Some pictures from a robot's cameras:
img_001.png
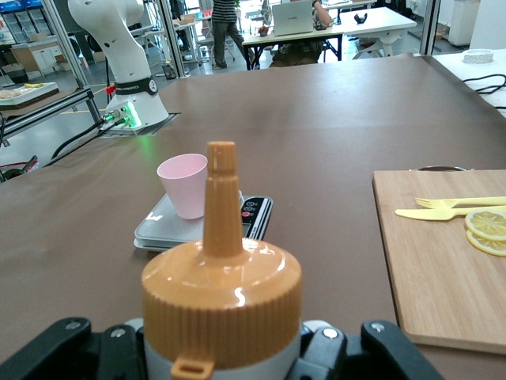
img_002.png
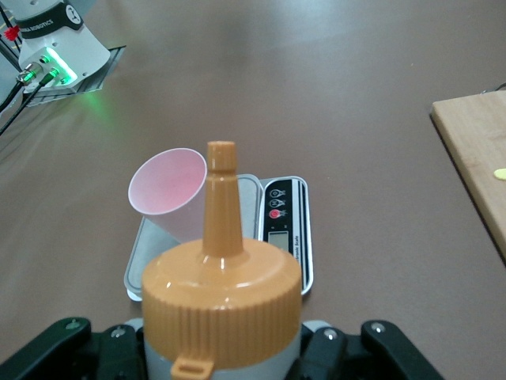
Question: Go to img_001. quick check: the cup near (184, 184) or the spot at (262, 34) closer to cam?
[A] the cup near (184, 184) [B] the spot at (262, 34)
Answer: A

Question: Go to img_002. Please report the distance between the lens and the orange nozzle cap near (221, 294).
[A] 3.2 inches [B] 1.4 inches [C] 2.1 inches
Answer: A

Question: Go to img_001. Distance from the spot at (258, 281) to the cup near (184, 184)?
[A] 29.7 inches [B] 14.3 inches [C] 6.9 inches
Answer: B

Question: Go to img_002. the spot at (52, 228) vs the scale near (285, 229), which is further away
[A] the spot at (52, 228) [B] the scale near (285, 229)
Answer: A

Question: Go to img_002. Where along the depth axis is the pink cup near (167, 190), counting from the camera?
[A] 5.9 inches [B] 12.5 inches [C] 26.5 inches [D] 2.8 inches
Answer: B

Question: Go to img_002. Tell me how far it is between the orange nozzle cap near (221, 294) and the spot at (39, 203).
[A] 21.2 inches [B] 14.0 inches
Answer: A

